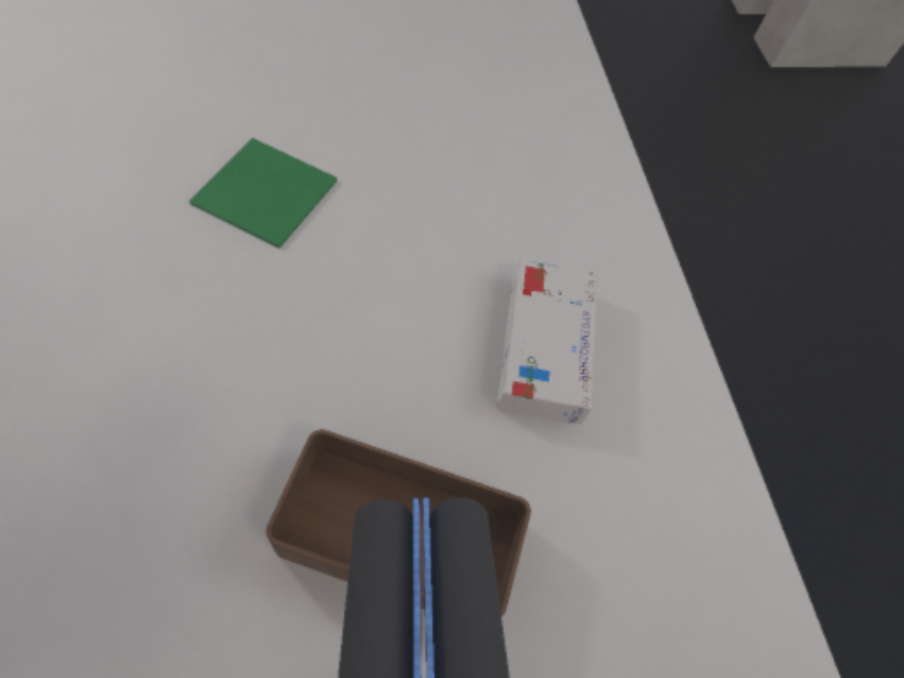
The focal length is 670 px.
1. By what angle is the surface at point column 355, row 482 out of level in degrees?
0°.
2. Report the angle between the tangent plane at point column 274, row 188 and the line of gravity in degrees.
90°.
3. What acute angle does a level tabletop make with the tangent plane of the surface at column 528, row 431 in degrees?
0°.
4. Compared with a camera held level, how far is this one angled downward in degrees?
59°.
